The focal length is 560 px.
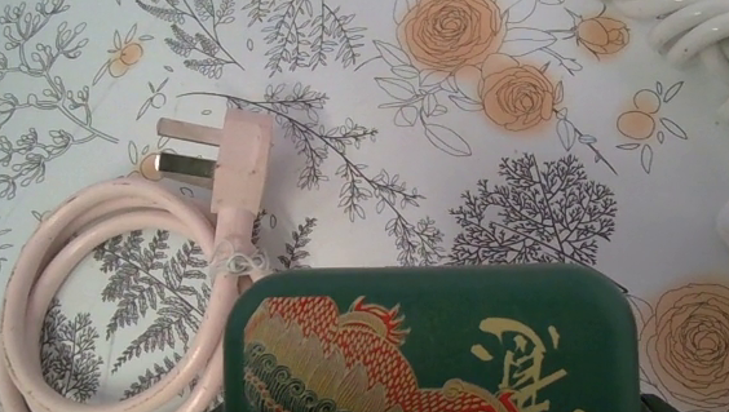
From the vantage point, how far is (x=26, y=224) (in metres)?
0.24

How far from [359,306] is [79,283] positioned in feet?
0.60

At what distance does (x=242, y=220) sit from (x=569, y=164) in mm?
112

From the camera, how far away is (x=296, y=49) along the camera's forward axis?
0.765 feet

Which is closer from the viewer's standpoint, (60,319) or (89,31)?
(60,319)

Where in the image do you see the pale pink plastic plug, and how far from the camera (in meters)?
[239,163], 0.181 meters

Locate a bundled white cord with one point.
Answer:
[720, 40]

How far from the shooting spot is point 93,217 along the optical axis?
0.734 feet

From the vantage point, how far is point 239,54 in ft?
0.79

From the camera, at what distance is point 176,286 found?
8.32 inches

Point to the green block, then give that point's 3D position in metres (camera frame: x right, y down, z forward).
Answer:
[423,408], at (0.008, 0.027, 0.072)

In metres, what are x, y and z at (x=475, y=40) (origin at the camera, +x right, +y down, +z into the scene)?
(0.043, -0.064, 0.213)

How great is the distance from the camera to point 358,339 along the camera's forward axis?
75 millimetres

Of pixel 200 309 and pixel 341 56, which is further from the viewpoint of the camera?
pixel 341 56

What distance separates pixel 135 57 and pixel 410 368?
22.4 cm

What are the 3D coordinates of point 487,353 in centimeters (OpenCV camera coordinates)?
(1.6, 2.0, 7.2)

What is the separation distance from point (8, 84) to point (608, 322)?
28.1 cm

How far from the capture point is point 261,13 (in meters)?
0.24

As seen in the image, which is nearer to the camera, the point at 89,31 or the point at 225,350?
the point at 225,350

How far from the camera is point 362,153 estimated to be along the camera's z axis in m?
0.21
